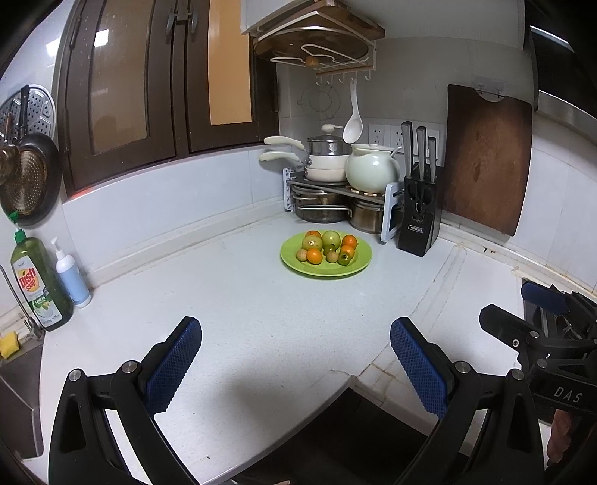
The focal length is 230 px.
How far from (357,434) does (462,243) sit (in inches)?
24.44

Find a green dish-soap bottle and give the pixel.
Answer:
(37,287)

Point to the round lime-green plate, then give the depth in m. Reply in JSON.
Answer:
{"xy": [358, 263], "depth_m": 0.505}

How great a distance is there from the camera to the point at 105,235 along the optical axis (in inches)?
17.90

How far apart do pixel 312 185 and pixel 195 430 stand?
0.682 m

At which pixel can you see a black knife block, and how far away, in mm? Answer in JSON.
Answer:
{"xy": [420, 218], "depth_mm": 517}

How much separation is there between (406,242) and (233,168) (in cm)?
55.1

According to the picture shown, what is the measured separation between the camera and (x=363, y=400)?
0.261 m

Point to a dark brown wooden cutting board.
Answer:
[485, 160]

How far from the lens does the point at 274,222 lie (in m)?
0.769

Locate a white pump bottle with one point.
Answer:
[73,276]

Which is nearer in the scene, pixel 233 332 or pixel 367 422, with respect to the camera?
pixel 367 422

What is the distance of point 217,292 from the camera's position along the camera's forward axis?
454mm

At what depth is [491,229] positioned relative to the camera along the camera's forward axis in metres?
0.504

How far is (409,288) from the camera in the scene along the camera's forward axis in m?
0.435

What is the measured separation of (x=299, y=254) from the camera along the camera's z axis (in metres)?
0.530

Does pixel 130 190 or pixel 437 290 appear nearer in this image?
pixel 437 290

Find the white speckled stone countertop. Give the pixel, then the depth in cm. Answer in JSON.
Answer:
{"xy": [243, 310], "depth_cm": 40.6}

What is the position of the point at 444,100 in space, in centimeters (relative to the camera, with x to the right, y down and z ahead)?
(43.4, -44.8, 45.4)

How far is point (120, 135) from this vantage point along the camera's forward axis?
44.2 centimetres

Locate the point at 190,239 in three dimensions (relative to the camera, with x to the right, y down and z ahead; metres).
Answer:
(-0.315, -0.040, 0.632)

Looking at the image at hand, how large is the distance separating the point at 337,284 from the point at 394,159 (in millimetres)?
371

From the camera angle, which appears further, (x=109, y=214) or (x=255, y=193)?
(x=255, y=193)
